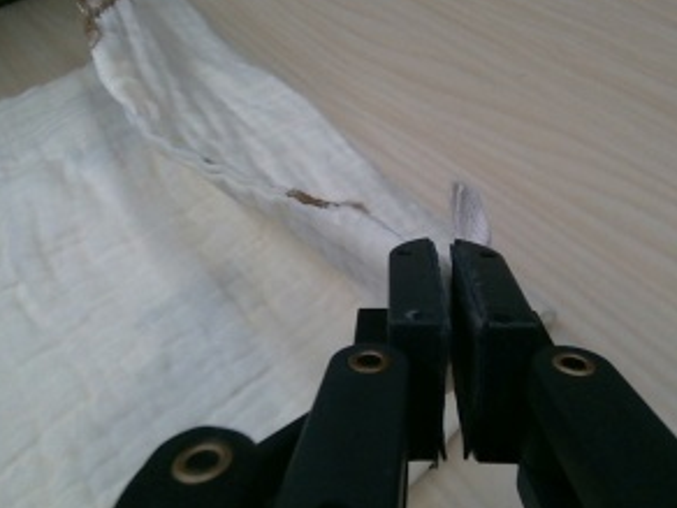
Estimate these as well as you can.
Q1. which is nearer, the spot at (x=290, y=24) or the spot at (x=627, y=242)
A1. Should be the spot at (x=627, y=242).

Q2. How far into the scene is the spot at (x=520, y=351), counting from the camera?
A2. 7.0 centimeters from the camera.

Q3. Checking: how far is the spot at (x=629, y=42) from my camera right now?
A3. Roughly 25.4 centimeters.

Q4. What distance separates the spot at (x=494, y=260) from the camera?
A4. Its depth is about 9.0 centimeters.

Q5. Camera distance of the spot at (x=154, y=151)?
A5. The spot at (x=154, y=151) sits about 24.9 centimeters away.

